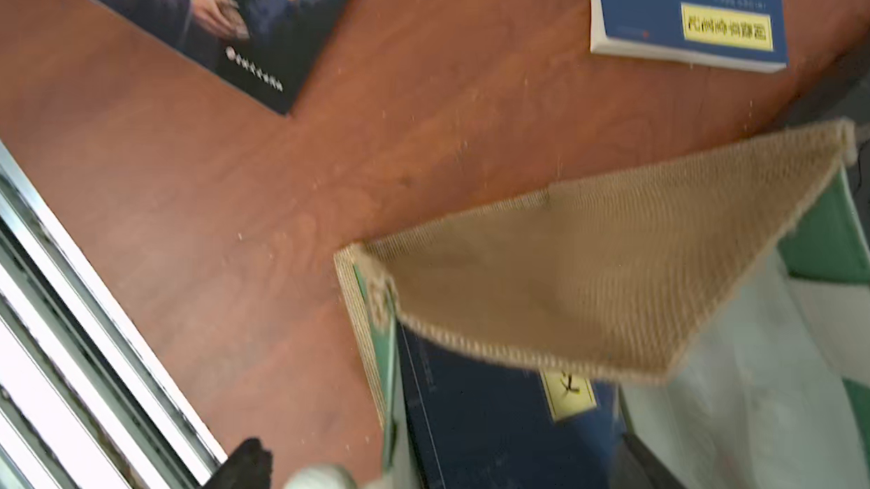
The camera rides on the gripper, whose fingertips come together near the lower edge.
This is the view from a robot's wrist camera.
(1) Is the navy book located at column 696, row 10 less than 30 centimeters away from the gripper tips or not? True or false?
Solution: false
